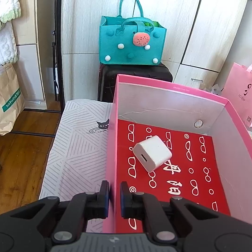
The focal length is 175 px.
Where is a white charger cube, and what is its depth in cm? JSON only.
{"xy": [152, 153], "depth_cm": 23.1}
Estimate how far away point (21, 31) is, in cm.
75.1
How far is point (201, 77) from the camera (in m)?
1.043
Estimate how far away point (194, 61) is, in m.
0.935
